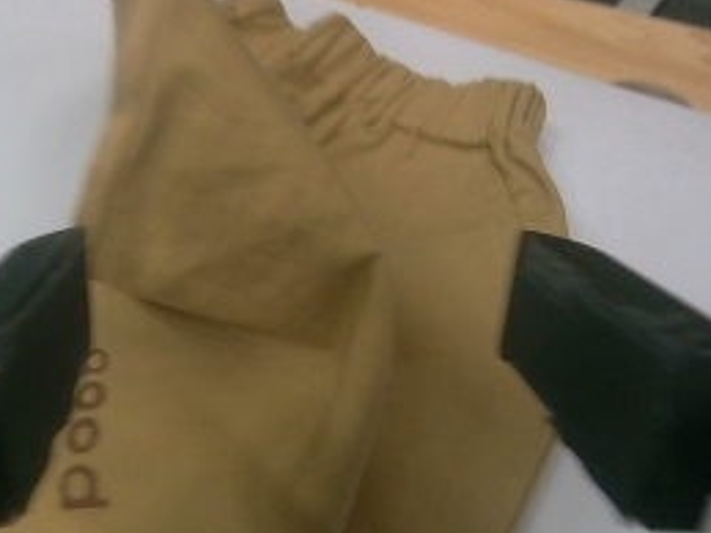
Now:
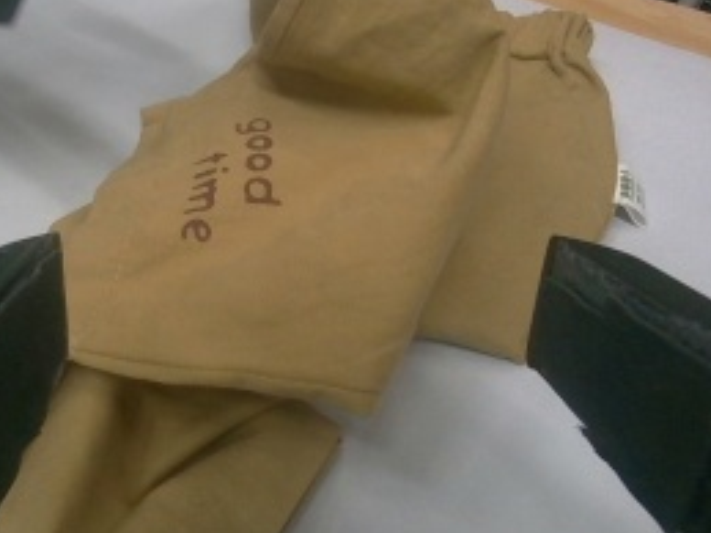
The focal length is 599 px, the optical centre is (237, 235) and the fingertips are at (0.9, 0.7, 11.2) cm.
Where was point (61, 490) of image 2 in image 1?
out of view
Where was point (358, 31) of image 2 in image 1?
[181, 269]
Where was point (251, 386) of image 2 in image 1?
out of view
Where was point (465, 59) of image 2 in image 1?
[331, 290]
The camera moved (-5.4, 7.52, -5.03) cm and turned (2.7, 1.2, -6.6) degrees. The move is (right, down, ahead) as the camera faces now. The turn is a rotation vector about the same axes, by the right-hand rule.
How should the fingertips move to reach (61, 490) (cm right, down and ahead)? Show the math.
Match in image 1: out of view, so can't triangulate
Estimated depth ~ 15.2 cm
Right of the camera = (x - centre x) * depth / focal length = (61 - 237) * 15.2 / 599 = -4.5 cm
Down from the camera = (y - centre y) * depth / focal length = (490 - 235) * 15.2 / 599 = 6.5 cm
From the fingertips = (right, down, depth) - fingertips = (-4.5, 6.5, 15.2) - (0.9, 0.7, 11.2) = (-5.4, 5.8, 4.0) cm
If I closed now, would that point be between the fingertips? no
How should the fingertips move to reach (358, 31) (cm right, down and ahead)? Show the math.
Match in image 1: (181, 269)
Lens distortion: small
Without the rotation = (181, 269) rotated by (-2.7, -1.2, 6.6) degrees = (163, 290)
Parallax in y = 290 - 31 = 259 px
Pixels from centre = 290 - 235 = 55 px
Depth = (focal length * move down - pixels from centre * move ahead) / parallax = (599 * 7.52 - 55 * (-5.03)) / 259 = (4504.48 - (-276.65)) / 259 = 4781.13 / 259 = 18.5 cm
Right of the camera = (x - centre x) * depth / focal length = (358 - 237) * 18.5 / 599 = 3.7 cm
Down from the camera = (y - centre y) * depth / focal length = (31 - 235) * 18.5 / 599 = -6.3 cm
From the fingertips = (right, down, depth) - fingertips = (3.7, -6.3, 18.5) - (0.9, 0.7, 11.2) = (2.8, -7.0, 7.3) cm
If I closed now, would that point be between the fingertips? no
